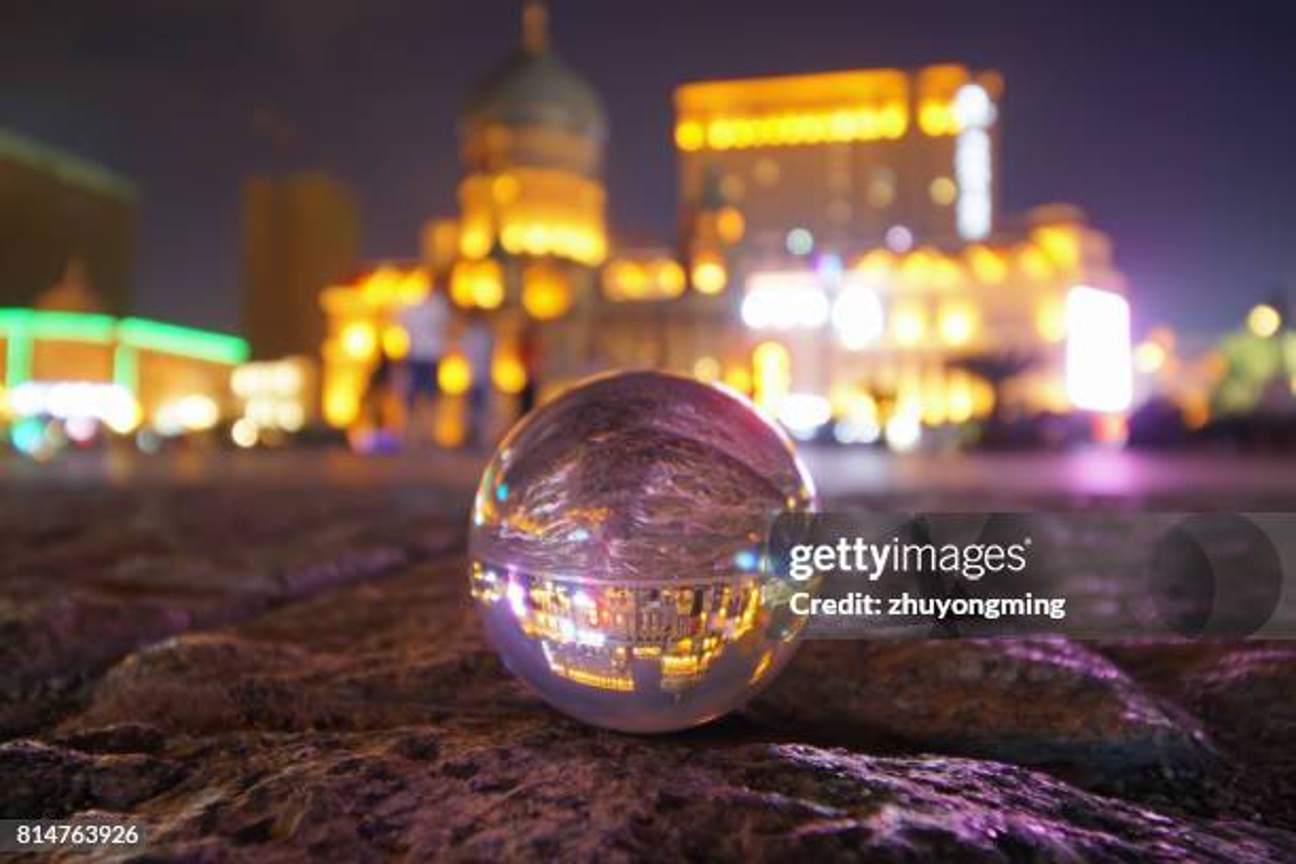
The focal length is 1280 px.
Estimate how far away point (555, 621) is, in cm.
28.6
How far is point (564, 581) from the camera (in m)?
0.286
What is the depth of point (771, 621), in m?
0.286
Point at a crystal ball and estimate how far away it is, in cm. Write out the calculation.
Position in the image: (640, 551)
Edge pixels: (632, 729), (644, 373)
Apparent span = √((644 - 632)² + (729 - 373)²) = 356 px
Physical span ≈ 8.0 cm
Depth = focal length × physical span / apparent span = 1280 × 8.0 / 356 = 28.8 cm
